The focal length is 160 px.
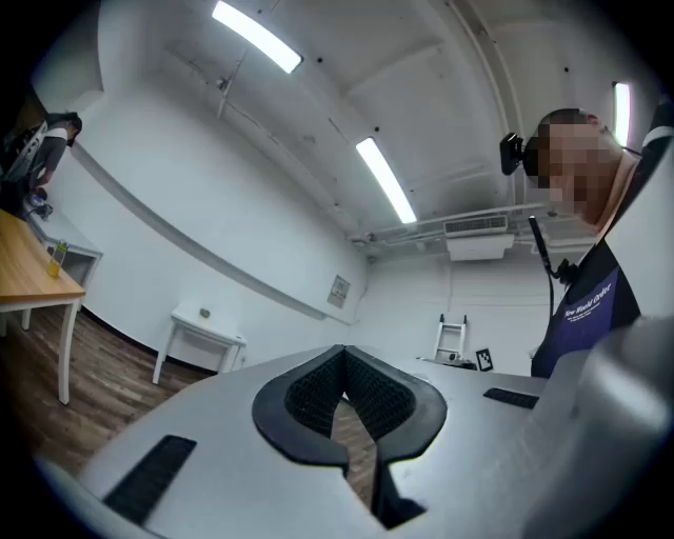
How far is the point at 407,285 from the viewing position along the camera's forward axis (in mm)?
3325

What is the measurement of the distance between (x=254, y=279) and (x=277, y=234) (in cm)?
81.9

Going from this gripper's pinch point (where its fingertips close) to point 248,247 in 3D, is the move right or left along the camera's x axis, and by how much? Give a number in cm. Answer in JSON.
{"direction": "left", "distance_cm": 138.8}

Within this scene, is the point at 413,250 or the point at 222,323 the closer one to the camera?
the point at 222,323

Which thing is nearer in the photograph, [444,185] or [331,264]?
[444,185]

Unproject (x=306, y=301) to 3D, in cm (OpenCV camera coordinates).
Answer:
(-65.0, 59.6, 283.9)

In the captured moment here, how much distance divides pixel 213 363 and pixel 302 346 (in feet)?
5.25

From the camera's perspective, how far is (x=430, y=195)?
235.0 cm

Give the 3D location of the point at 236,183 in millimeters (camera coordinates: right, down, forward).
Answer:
(-1585, -1279, 1958)

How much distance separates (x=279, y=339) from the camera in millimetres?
2561

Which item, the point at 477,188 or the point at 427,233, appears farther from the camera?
the point at 427,233

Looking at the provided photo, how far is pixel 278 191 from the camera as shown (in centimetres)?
246.8

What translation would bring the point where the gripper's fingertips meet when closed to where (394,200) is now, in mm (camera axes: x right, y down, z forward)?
(697, -990, 1912)

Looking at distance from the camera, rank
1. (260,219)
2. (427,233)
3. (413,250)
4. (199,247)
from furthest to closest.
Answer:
(413,250), (427,233), (260,219), (199,247)

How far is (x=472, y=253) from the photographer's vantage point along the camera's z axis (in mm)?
2305

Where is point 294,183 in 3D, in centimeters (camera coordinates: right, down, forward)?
(-89.6, -158.9, 268.8)

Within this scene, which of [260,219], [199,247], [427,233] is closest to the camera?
[199,247]

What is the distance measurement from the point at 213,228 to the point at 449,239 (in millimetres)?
3537

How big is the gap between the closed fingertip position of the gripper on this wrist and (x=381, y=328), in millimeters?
3387

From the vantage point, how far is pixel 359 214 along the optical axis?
10.608ft

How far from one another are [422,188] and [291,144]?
2230mm

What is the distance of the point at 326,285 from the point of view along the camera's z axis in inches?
125.55

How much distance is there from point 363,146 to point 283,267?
81.61 inches

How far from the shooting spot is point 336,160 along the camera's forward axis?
7.631 feet

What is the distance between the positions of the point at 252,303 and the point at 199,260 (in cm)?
100.3

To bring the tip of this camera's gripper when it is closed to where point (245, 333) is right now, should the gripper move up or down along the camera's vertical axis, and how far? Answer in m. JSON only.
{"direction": "down", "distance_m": 0.947}

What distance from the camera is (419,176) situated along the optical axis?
2.14 meters
